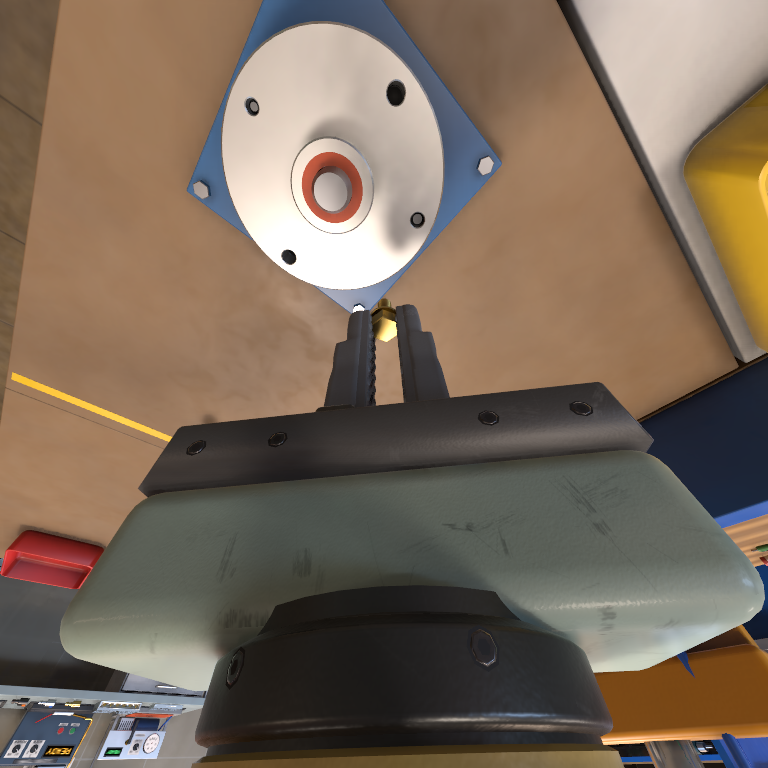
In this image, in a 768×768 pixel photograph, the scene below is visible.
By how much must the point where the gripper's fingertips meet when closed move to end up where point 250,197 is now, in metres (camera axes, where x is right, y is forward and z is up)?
(-0.078, 0.017, 0.077)

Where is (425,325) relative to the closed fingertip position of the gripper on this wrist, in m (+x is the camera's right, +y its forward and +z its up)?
(0.039, 0.128, 0.024)

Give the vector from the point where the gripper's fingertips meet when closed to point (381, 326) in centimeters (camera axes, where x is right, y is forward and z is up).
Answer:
(-0.2, -0.7, -0.2)

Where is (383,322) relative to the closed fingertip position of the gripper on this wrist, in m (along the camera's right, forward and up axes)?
(-0.001, -0.008, 0.000)

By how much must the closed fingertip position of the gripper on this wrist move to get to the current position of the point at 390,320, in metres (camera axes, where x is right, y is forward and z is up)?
(0.003, -0.009, 0.001)

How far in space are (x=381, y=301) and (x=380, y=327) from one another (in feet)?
0.088

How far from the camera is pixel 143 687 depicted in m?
1.919

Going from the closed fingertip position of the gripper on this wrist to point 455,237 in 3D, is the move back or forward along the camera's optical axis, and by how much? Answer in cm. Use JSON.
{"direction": "forward", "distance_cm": 8.0}

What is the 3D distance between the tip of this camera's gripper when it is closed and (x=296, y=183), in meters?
0.087

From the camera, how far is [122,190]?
21.7 cm

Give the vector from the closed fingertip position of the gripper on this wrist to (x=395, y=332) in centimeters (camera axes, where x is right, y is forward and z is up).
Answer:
(0.5, -0.4, -0.5)

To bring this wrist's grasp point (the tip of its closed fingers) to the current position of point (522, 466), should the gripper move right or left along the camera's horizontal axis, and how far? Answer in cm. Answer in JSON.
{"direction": "right", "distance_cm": 2.7}

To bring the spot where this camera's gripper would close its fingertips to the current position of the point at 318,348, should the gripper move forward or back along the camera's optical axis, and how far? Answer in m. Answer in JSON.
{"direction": "forward", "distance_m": 0.142}

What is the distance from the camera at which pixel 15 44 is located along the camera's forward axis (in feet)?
2.429

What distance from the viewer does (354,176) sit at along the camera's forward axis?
0.159 metres

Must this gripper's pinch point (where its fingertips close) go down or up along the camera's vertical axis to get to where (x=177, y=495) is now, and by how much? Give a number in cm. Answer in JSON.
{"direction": "down", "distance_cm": 5.5}

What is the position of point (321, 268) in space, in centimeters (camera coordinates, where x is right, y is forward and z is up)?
(-4.2, 20.5, 7.7)

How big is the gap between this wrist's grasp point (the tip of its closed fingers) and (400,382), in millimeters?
174
